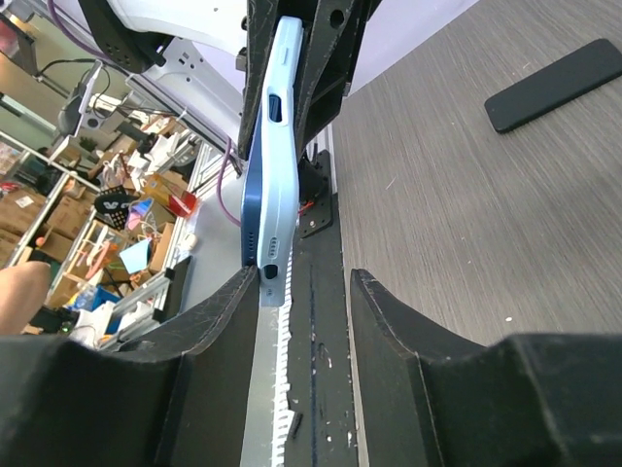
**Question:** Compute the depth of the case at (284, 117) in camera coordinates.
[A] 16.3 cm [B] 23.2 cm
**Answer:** [A]

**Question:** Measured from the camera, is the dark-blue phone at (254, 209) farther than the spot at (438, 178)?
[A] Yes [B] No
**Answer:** [B]

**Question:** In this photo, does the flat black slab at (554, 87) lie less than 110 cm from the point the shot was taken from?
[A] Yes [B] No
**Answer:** [A]

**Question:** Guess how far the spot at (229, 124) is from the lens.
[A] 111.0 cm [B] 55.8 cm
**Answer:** [B]

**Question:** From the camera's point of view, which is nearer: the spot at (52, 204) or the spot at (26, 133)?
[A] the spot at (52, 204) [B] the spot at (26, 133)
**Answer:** [A]

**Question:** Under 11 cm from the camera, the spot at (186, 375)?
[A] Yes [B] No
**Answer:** [A]

